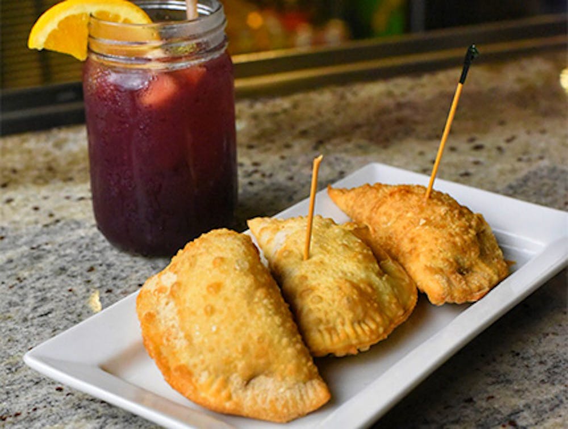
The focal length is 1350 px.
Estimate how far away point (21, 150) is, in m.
0.947
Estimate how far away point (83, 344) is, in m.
0.646
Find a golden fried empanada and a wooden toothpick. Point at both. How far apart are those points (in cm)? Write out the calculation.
Golden fried empanada: at (228, 333), depth ≈ 60.9 cm
Wooden toothpick: at (452, 113), depth ≈ 71.8 cm
Offset across the image ≈ 15.8 cm
Depth offset = 71.8 - 60.9 = 10.9 cm
Distance = √(offset across the image² + depth offset²) = √(15.8² + 10.9²) = 19.2 cm
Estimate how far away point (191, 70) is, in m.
0.725
